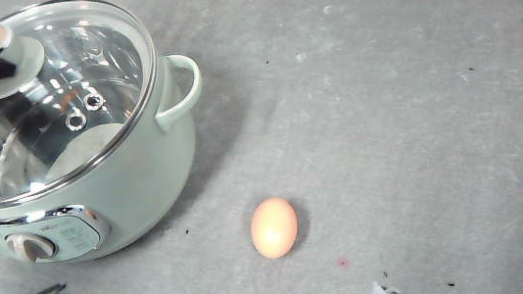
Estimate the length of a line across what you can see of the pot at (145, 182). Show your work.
Actual size ≈ 17.3 cm
Edges: (12, 78), (158, 221)
Apparent size = √((158 - 12)² + (221 - 78)²) = 204 px
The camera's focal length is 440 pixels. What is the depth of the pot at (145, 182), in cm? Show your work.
Depth = focal length · actual size / apparent size = 440 · 17.3 / 204 = 37.3 cm
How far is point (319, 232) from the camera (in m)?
0.42
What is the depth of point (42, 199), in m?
0.34
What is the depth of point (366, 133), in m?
0.46
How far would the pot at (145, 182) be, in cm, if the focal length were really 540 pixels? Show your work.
Depth = focal length · actual size / apparent size = 540 · 17.3 / 204 = 45.8 cm
